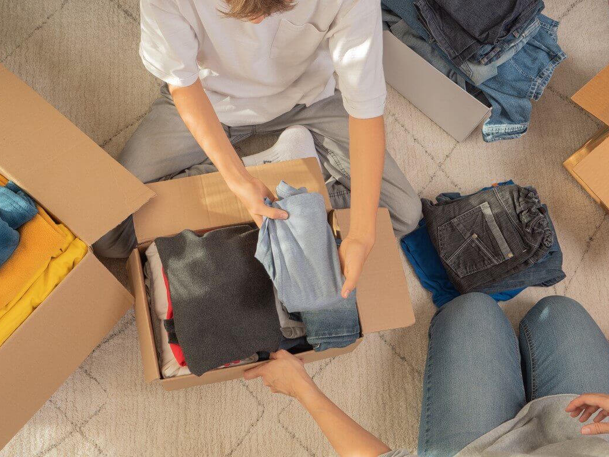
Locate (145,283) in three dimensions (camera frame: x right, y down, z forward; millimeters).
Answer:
(-312, 109, 993)

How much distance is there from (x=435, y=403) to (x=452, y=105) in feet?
2.38

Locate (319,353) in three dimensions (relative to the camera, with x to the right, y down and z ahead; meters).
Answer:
(0.03, 0.26, 1.03)

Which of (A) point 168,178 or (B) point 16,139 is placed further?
(A) point 168,178

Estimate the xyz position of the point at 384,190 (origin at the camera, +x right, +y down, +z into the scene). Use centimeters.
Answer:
(18, -9, 116)

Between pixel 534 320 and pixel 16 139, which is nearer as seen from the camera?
pixel 16 139

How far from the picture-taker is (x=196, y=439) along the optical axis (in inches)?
44.1

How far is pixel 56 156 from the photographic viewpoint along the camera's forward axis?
2.92 feet

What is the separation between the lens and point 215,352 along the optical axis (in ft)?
2.87

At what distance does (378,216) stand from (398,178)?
0.18 metres

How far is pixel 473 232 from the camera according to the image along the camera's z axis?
46.9 inches

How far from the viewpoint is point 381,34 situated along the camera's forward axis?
806mm

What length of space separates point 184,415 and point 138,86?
82 cm

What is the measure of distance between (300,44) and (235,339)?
20.6 inches

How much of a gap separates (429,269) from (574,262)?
15.8 inches

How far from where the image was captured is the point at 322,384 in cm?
118

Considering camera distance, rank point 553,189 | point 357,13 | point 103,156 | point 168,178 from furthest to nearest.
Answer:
point 553,189 > point 168,178 > point 103,156 > point 357,13

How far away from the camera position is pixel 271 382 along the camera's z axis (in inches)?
38.9

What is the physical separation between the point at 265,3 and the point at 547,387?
0.88 meters

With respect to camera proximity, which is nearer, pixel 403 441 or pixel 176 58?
pixel 176 58

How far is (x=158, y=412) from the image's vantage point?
112cm

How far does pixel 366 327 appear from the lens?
96 cm

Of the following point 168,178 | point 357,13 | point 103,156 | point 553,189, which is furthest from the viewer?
point 553,189
